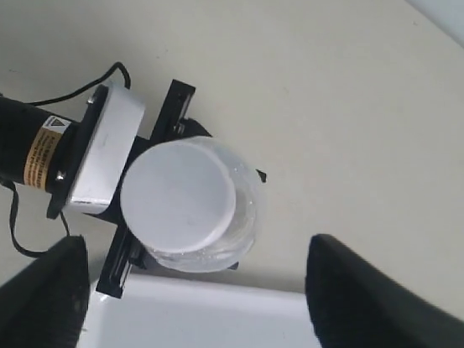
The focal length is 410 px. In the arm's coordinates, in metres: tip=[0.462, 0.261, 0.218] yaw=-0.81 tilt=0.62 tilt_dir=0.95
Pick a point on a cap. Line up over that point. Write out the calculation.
Cap: at (178, 198)
Spot straight below the gripper: (215, 263)
Error right in the image ≈ -0.008 m
Error up in the image ≈ 0.022 m
Image right, in the arm's axes = (cos(yaw), sin(yaw)) = (cos(-0.81), sin(-0.81)) = (0.689, -0.724)
Image up, in the arm's axes = (-sin(yaw), cos(yaw)) = (0.724, 0.689)
Move = error right * image right + error up * image up = -0.008 * (0.689, -0.724) + 0.022 * (0.724, 0.689) = (0.010, 0.021) m
New position = tip + move = (0.462, 0.261) + (0.010, 0.021) = (0.472, 0.282) m
Length of the move = sqrt(0.010^2 + 0.021^2) = 0.023 m
Already lined up (within 0.02 m)? 0.023 >= 0.02, so no
